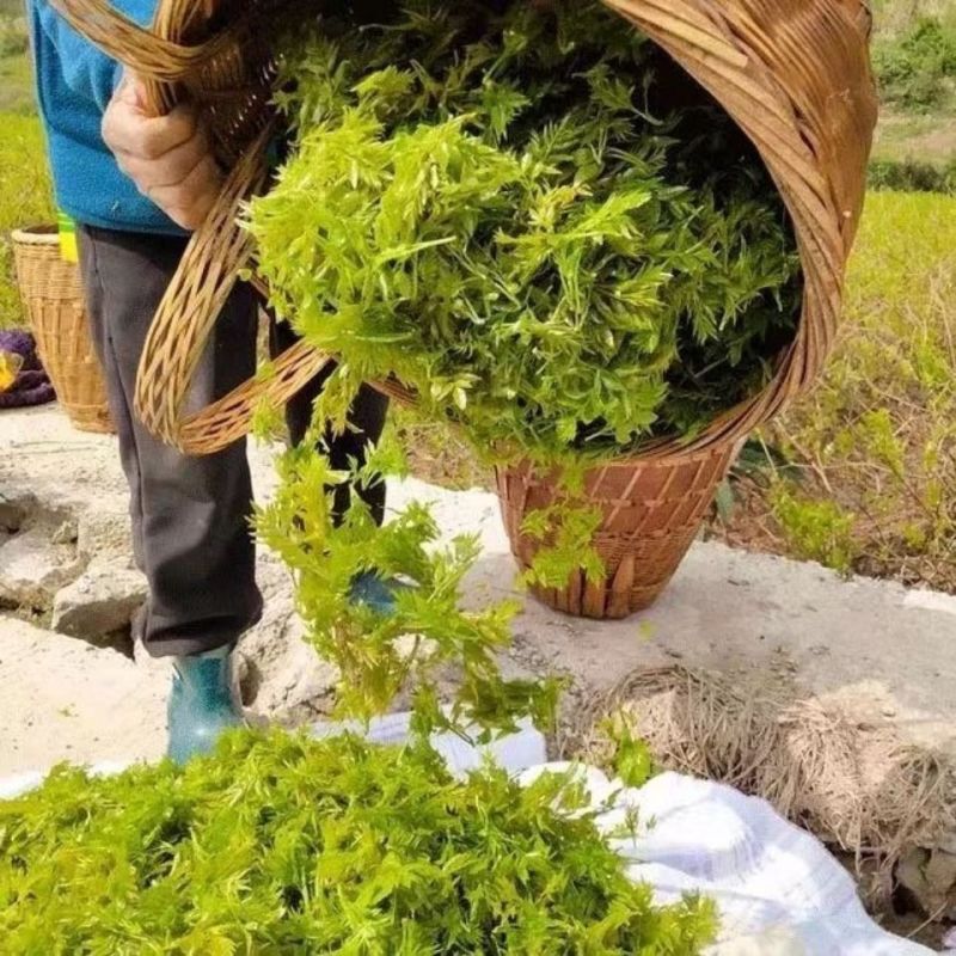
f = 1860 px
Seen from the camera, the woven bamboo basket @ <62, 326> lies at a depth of 4319 mm.
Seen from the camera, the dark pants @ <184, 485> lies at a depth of 2695 mm.
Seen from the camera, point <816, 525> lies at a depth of 3591 mm.
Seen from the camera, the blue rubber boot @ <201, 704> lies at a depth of 2814 mm.
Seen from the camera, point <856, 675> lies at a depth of 3098 mm.
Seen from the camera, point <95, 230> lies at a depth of 2648 mm.
